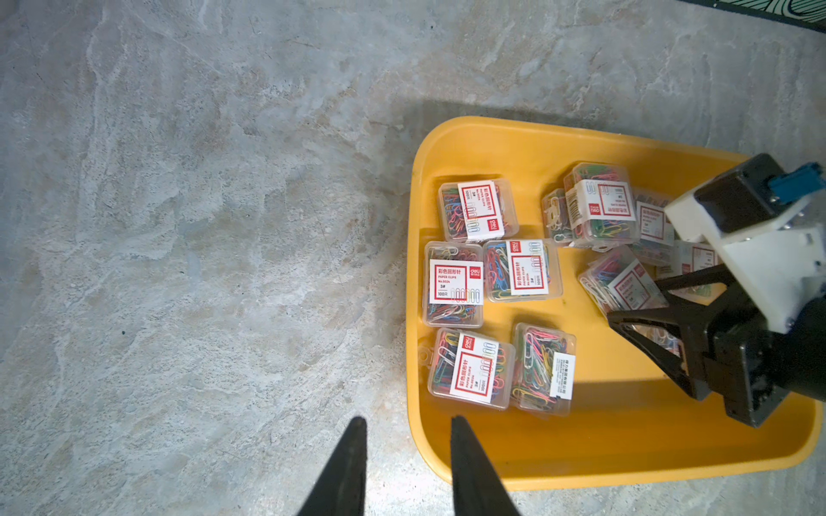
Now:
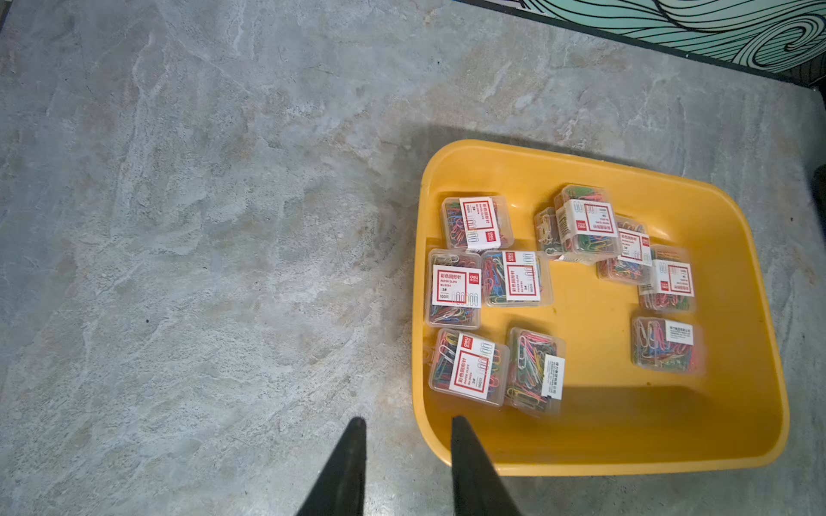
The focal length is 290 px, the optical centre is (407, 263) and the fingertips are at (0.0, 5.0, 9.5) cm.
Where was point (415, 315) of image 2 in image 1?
[409, 315]
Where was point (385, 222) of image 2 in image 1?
[376, 213]
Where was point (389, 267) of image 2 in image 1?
[382, 262]
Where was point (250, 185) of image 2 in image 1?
[226, 178]
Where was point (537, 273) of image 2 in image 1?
[545, 263]
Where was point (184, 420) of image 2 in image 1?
[169, 435]
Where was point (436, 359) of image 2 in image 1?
[435, 361]
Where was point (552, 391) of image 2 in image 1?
[561, 391]
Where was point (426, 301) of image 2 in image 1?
[422, 299]
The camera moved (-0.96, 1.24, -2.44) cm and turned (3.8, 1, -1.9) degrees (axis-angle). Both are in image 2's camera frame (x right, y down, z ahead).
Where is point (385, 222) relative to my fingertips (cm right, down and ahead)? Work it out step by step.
In image 1: (376, 213)
Lens distortion: small
Corrected for the turn = (376, 213) rotated by (-3.8, -1, 1.9) degrees = (373, 231)
Shift in x = 373 - 385 = -12 px
Pixels from centre = 373 - 407 = -34 px
Depth = (focal length · move right - pixels from centre · move ahead) / shift = (290 · (-0.96) - (-34) · (-2.44)) / (-12) = (-278.4 - 82.96) / (-12) = -361.36 / (-12) = 30.1 cm
Right of the camera ≈ -2.3 cm
Down from the camera ≈ -4.0 cm
Offset = (right, down, depth) - fingertips = (-2.3, -4.0, 30.1) - (0.0, 5.0, 9.5) = (-2.3, -9.0, 20.6) cm
Between the fingers? no
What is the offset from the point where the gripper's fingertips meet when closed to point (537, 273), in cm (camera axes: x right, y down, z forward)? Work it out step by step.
In image 1: (545, 263)
Lens distortion: small
Corrected for the turn = (545, 263) rotated by (-3.8, -1, 1.9) degrees = (539, 287)
Shift in y = 287 - 273 = 14 px
Pixels from centre = 287 - 263 = 24 px
Depth = (focal length · move down - pixels from centre · move ahead) / shift = (290 · 1.24 - 24 · (-2.44)) / 14 = (359.6 - (-58.56)) / 14 = 418.16 / 14 = 29.9 cm
Right of the camera = (x - centre x) · depth / focal length = (537 - 407) · 29.9 / 290 = 13.4 cm
Down from the camera = (y - centre y) · depth / focal length = (273 - 263) · 29.9 / 290 = 1.0 cm
Offset = (right, down, depth) - fingertips = (13.4, 1.0, 29.9) - (0.0, 5.0, 9.5) = (13.4, -4.0, 20.4) cm
Between the fingers? no
